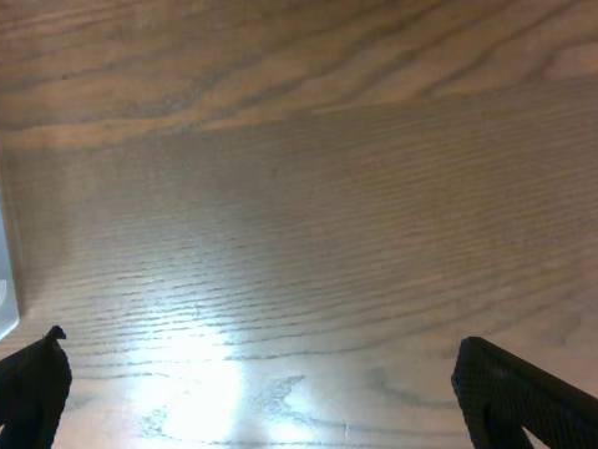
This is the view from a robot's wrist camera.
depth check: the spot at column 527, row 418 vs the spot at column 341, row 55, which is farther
spot at column 341, row 55
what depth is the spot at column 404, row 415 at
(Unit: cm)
30.3
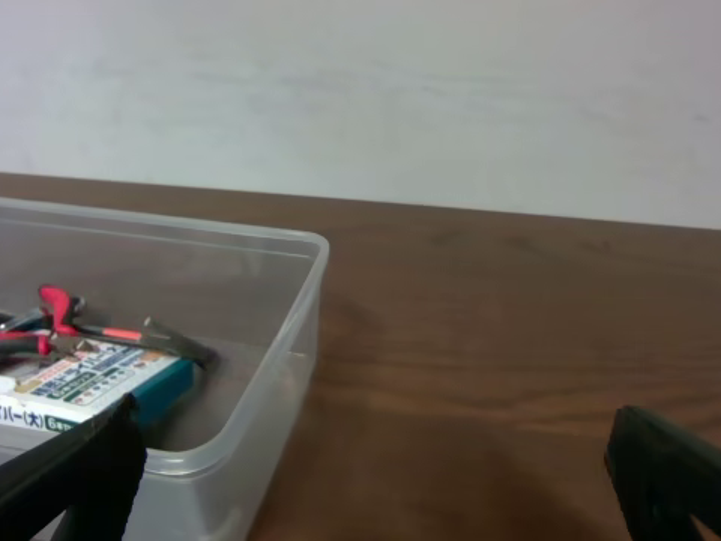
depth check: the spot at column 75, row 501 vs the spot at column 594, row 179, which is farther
spot at column 594, row 179
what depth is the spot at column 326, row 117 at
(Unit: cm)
55.4
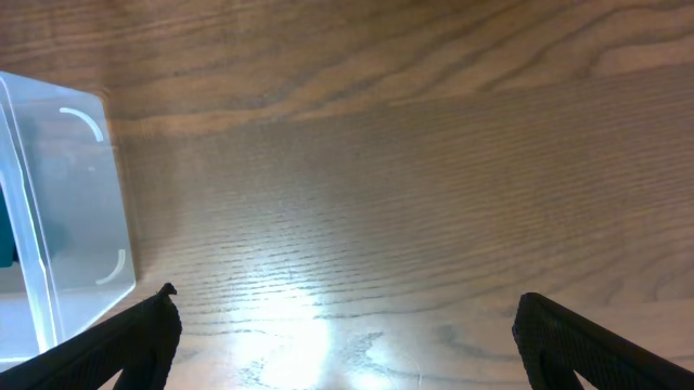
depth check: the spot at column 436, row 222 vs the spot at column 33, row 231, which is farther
spot at column 436, row 222
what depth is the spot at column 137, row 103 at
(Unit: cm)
27.4
